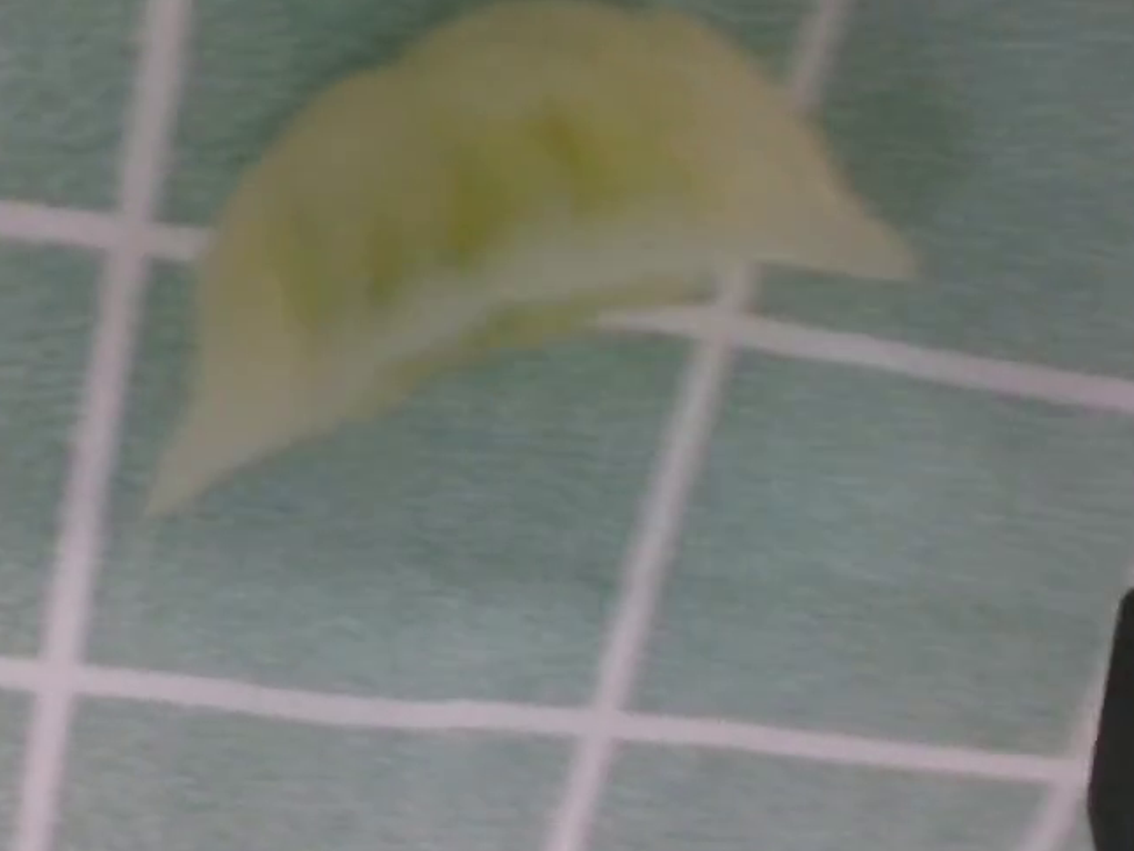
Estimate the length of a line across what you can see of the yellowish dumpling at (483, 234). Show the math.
Real size ≈ 2.7 cm
Endpoints: (421, 39), (519, 345)
Apparent size = sqrt((519 - 421)^2 + (345 - 39)^2) = 321 px
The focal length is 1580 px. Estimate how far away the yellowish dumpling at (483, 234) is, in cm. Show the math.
Distance from the camera = focal length * real size / apparent size = 1580 * 2.7 / 321 = 13.3 cm
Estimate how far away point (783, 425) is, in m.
0.144
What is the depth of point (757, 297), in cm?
13.9
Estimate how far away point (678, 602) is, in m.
0.150
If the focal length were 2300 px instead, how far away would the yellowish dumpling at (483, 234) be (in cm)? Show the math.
Distance from the camera = focal length * real size / apparent size = 2300 * 2.7 / 321 = 19.3 cm
